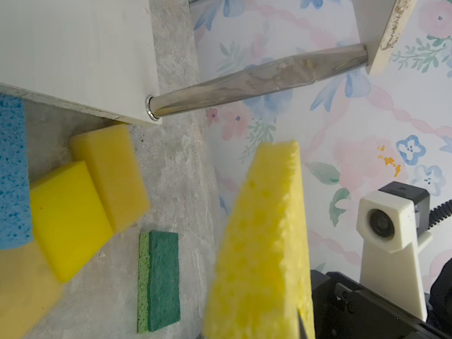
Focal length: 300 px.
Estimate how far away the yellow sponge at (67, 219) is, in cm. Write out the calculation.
Real span ≈ 8.7 cm
Opposite edges: (49, 174), (85, 263)
Span in the image = √((85 - 49)² + (263 - 174)²) = 96 px
Depth = focal length · real span / span in the image = 300 · 8.7 / 96 = 27.2 cm
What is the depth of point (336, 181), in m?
0.727
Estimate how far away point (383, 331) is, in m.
0.202
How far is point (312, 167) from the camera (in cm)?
74.3
